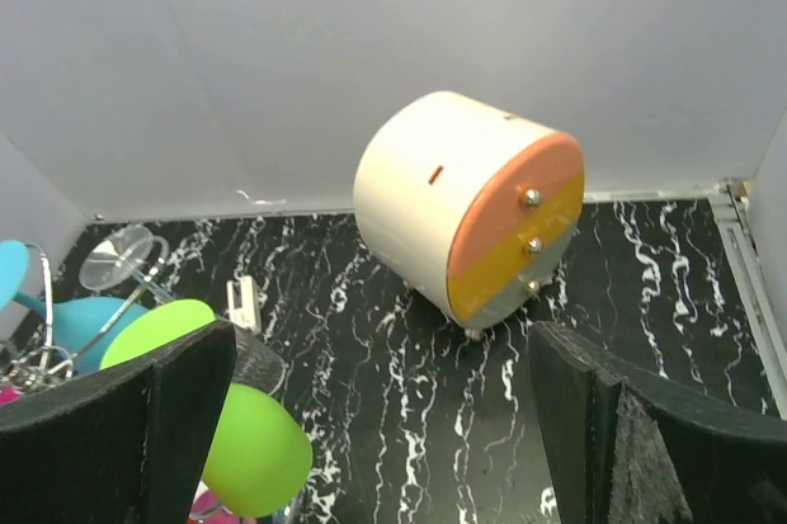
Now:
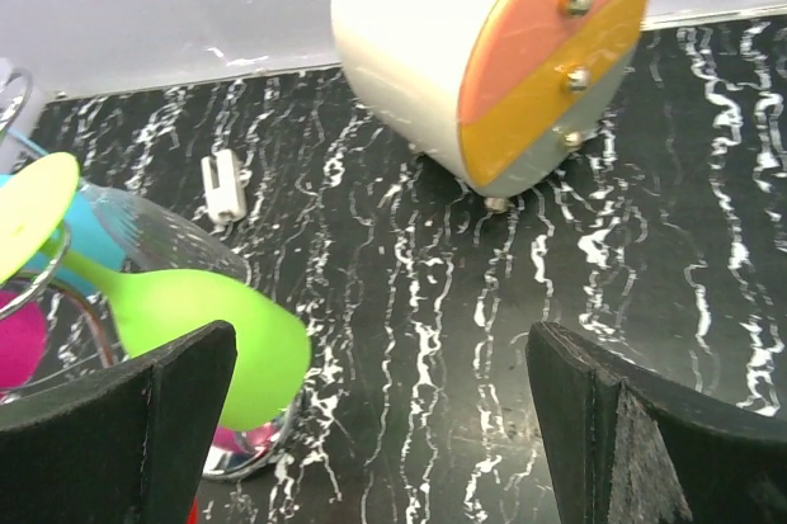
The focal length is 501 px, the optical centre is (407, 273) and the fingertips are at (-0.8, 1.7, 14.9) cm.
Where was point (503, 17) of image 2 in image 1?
[481, 205]
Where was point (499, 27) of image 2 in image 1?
[478, 212]
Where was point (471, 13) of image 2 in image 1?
[458, 203]
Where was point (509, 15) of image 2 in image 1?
[485, 205]
